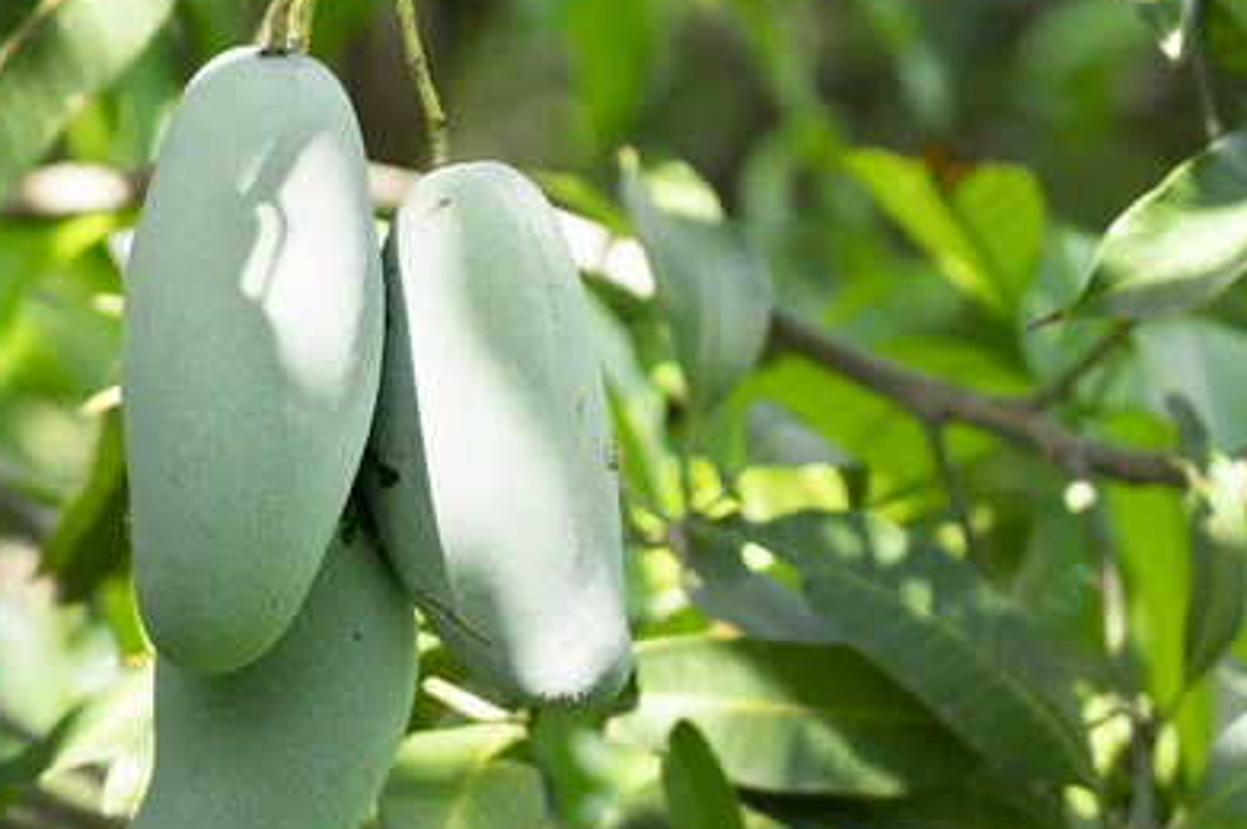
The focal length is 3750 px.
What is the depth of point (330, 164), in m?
0.78
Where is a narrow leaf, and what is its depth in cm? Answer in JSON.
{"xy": [14, 58], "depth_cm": 104.7}
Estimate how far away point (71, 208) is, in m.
1.25
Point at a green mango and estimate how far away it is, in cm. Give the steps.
Pixel: (243, 355)
Edge pixels: (218, 667), (282, 55)
Size in pixels = sqrt((282 - 218)^2 + (667 - 55)^2) = 615 px
Physical size: about 12.5 cm
Distance from the camera = focal length * physical size / size in pixels = 3750 * 12.5 / 615 = 76.2 cm
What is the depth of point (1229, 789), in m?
1.01
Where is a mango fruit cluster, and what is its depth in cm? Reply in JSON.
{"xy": [339, 476], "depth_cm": 76.2}
